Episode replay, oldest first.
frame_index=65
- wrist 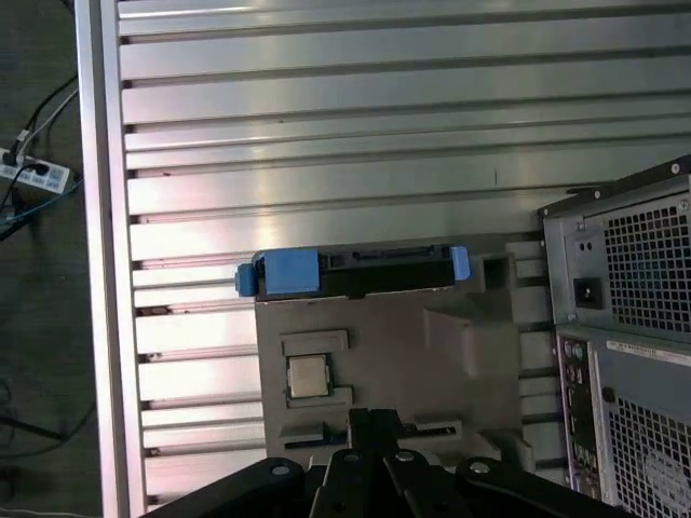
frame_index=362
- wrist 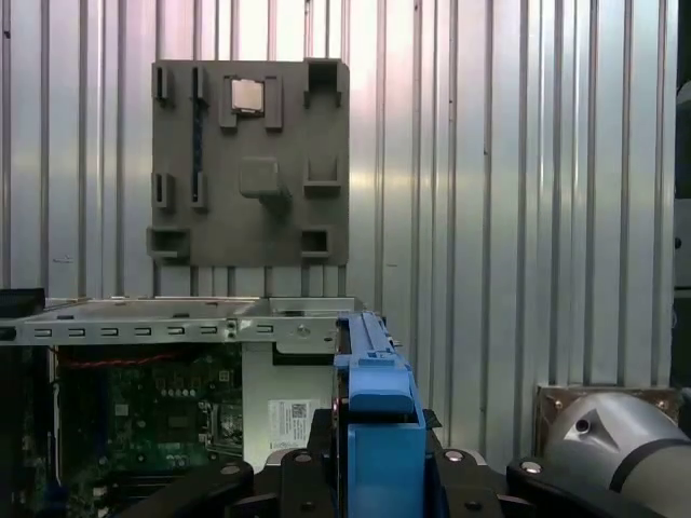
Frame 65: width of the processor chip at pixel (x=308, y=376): 3.4 centimeters
